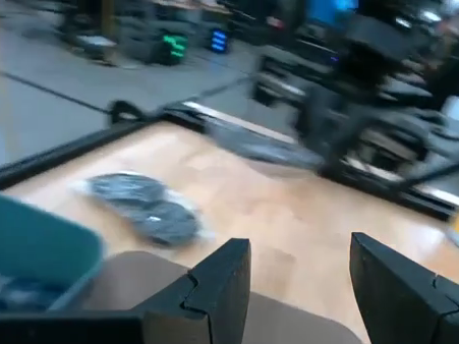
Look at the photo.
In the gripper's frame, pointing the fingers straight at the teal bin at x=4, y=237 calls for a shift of 0.23 m left and 0.08 m down.
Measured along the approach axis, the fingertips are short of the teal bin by 0.14 m.
